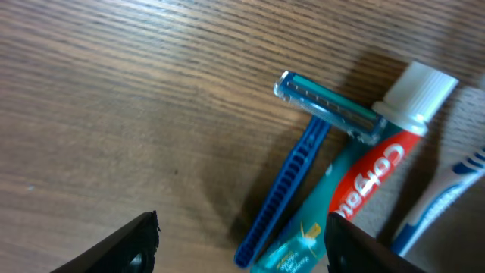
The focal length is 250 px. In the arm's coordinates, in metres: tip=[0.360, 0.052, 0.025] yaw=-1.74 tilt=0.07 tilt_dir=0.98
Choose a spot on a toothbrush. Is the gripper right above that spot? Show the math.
Toothbrush: at (450, 183)
Spot straight below the gripper: (246, 169)
Gap right in the image ≈ 0.099 m
Gap up in the image ≈ 0.003 m
Image right, in the arm's axes = (cos(yaw), sin(yaw)) = (cos(-1.74), sin(-1.74)) = (-0.168, -0.986)
Image up, in the arm's axes = (-sin(yaw), cos(yaw)) = (0.986, -0.168)
Move = gap right * image right + gap up * image up = 0.099 * (-0.168, -0.986) + 0.003 * (0.986, -0.168) = (-0.014, -0.098) m
Target = tip + move = (0.360, 0.052) + (-0.014, -0.098) = (0.346, -0.046) m
Length of the move = sqrt((-0.014)^2 + (-0.098)^2) = 0.099 m
Lined up (within 0.02 m)? 0.099 >= 0.02, so no
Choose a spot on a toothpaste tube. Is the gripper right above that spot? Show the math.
Toothpaste tube: at (364, 165)
Spot straight below the gripper: (246, 169)
Gap right in the image ≈ 0.051 m
Gap up in the image ≈ 0.017 m
Image right, in the arm's axes = (cos(yaw), sin(yaw)) = (cos(-1.74), sin(-1.74)) = (-0.168, -0.986)
Image up, in the arm's axes = (-sin(yaw), cos(yaw)) = (0.986, -0.168)
Move = gap right * image right + gap up * image up = 0.051 * (-0.168, -0.986) + 0.017 * (0.986, -0.168) = (0.008, -0.053) m
Target = tip + move = (0.360, 0.052) + (0.008, -0.053) = (0.368, -0.001) m
Length of the move = sqrt(0.008^2 + (-0.053)^2) = 0.054 m
Lined up (within 0.02 m)? 0.054 >= 0.02, so no
